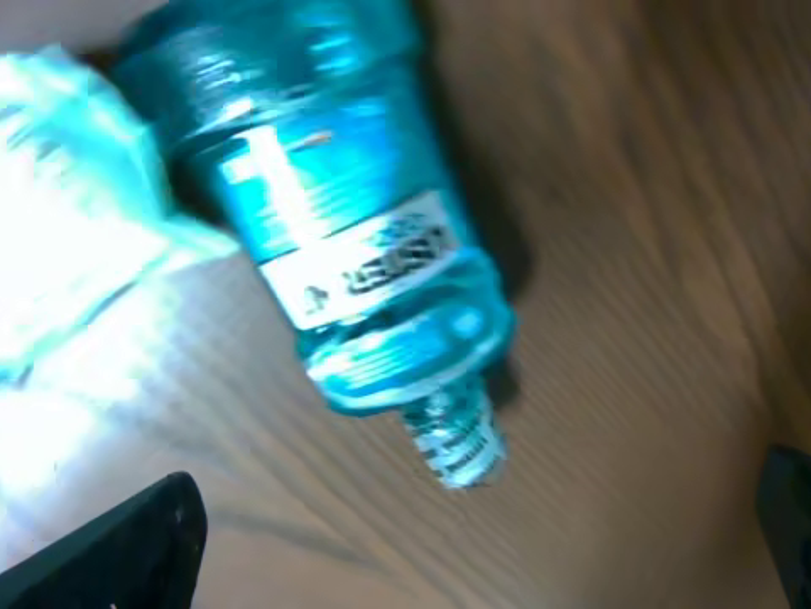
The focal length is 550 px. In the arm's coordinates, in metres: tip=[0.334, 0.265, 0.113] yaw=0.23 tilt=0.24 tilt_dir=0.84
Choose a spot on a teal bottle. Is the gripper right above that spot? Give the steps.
Teal bottle: at (333, 222)
Where the gripper would land: (410, 341)
Gap right in the image ≈ -0.021 m
Gap up in the image ≈ 0.038 m
Image right, in the arm's axes = (cos(yaw), sin(yaw)) = (cos(0.23), sin(0.23)) = (0.974, 0.228)
Image up, in the arm's axes = (-sin(yaw), cos(yaw)) = (-0.228, 0.974)
Move = gap right · image right + gap up · image up = -0.021 · (0.974, 0.228) + 0.038 · (-0.228, 0.974) = (-0.029, 0.032) m
New position = tip + move = (0.334, 0.265) + (-0.029, 0.032) = (0.305, 0.297) m
Length of the move = √((-0.029)² + 0.032²) = 0.043 m
Lined up (within 0.02 m)? 0.043 ≥ 0.02, so no
